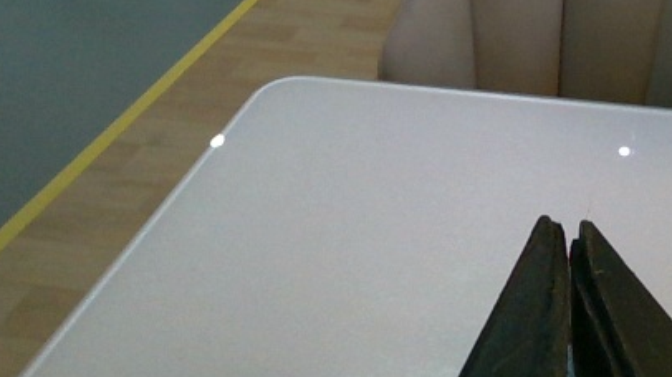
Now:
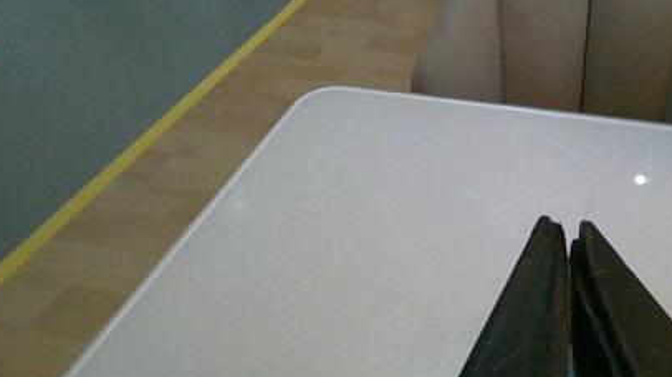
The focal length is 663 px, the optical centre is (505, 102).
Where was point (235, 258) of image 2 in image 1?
[187, 268]
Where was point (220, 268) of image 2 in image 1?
[170, 279]
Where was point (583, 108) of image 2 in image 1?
[561, 92]
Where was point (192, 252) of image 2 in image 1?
[140, 262]
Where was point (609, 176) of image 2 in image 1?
[591, 164]
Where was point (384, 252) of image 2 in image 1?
[349, 255]
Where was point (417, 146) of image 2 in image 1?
[385, 137]
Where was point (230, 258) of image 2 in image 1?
[181, 268]
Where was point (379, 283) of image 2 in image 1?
[343, 290]
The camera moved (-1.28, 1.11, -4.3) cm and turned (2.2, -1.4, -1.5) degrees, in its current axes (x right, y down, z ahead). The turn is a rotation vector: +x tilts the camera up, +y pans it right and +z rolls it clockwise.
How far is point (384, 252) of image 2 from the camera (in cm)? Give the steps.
Same point in image 1: (349, 255)
Lens distortion: small
Corrected for the turn = (349, 255) rotated by (-2.2, 1.4, 1.5) degrees = (360, 277)
Parallax in y = 277 - 252 = 25 px
Pixels from centre = 277 - 102 = 175 px
Depth = (focal length * move down - pixels from centre * move ahead) / parallax = (663 * 1.11 - 175 * (-4.3)) / 25 = (735.93 - (-752.5)) / 25 = 1488.43 / 25 = 59.5 cm
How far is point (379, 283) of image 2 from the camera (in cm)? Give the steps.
Same point in image 1: (343, 290)
Lens distortion: small
Corrected for the turn = (343, 290) rotated by (-2.2, 1.4, 1.5) degrees = (353, 312)
Parallax in y = 312 - 283 = 29 px
Pixels from centre = 312 - 102 = 210 px
Depth = (focal length * move down - pixels from centre * move ahead) / parallax = (663 * 1.11 - 210 * (-4.3)) / 29 = (735.93 - (-903)) / 29 = 1638.93 / 29 = 56.5 cm
